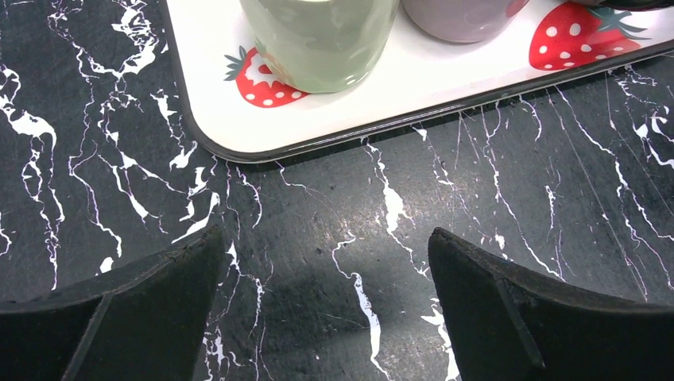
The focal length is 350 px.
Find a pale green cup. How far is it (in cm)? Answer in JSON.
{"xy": [321, 37], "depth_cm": 16.1}
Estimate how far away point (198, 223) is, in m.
0.210
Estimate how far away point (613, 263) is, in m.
0.207
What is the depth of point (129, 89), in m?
0.227
